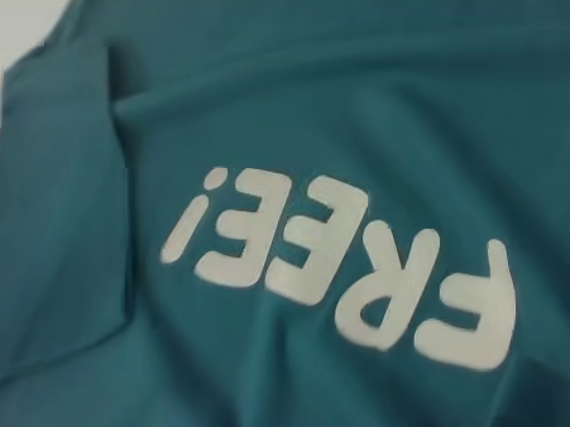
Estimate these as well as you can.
**Question:** Identify whichever of the surface at (36,311) and the surface at (506,60) lies farther from the camera.
**Answer:** the surface at (36,311)

**Question:** In three-dimensional space, how far apart are the surface at (95,389) and the surface at (80,166)?
**Answer:** approximately 0.127 meters

**Question:** How far away from the viewer does the surface at (80,166) sit?
**Answer:** approximately 0.412 meters

**Question:** What's the camera's distance to the surface at (373,24)?
**Answer:** approximately 0.354 meters

**Question:** Tell me the distance from the camera to the surface at (465,90).
**Answer:** approximately 0.310 meters

